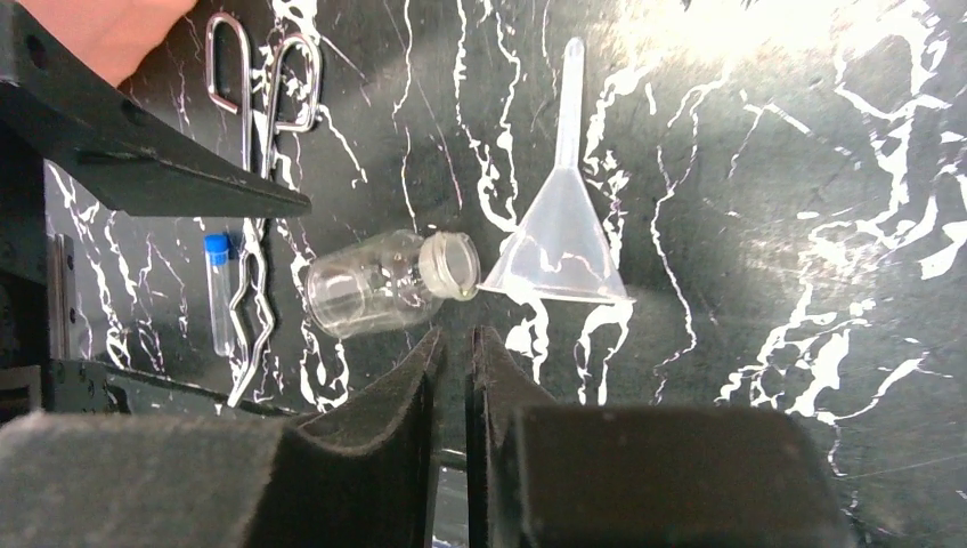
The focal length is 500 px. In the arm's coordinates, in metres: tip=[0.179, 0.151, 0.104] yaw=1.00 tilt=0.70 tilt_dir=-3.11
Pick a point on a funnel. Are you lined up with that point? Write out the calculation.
Funnel: pixel (555, 265)
Spot straight below the gripper: (548, 260)
Error right in the image ≈ 0.002 m
Error up in the image ≈ -0.002 m
Image right, in the arm's axes = (cos(yaw), sin(yaw)) = (cos(1.00), sin(1.00)) = (0.540, 0.841)
Image up, in the arm's axes = (-sin(yaw), cos(yaw)) = (-0.841, 0.540)
Move = error right × image right + error up × image up = 0.002 × (0.540, 0.841) + (-0.002) × (-0.841, 0.540) = (0.003, 0.001) m
Goal = tip + move = (0.179, 0.151) + (0.003, 0.001) = (0.182, 0.152) m
Distance to move = √(0.003² + 0.001²) = 0.003 m
Lined up (within 0.02 m)? 0.003 < 0.02, so yes
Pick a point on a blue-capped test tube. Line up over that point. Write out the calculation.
Blue-capped test tube: pixel (216, 240)
Spot straight below the gripper: (548, 260)
Error right in the image ≈ -0.209 m
Error up in the image ≈ -0.009 m, ignoring height (the point only appears above the landing spot because of the viewpoint)
Image right, in the arm's axes = (cos(yaw), sin(yaw)) = (cos(1.00), sin(1.00)) = (0.540, 0.841)
Image up, in the arm's axes = (-sin(yaw), cos(yaw)) = (-0.841, 0.540)
Move = error right × image right + error up × image up = -0.209 × (0.540, 0.841) + (-0.009) × (-0.841, 0.540) = (-0.105, -0.181) m
Goal = tip + move = (0.179, 0.151) + (-0.105, -0.181) = (0.074, -0.030) m
Distance to move = √((-0.105)² + (-0.181)²) = 0.209 m
Already lined up (within 0.02 m)? 0.209 ≥ 0.02, so no
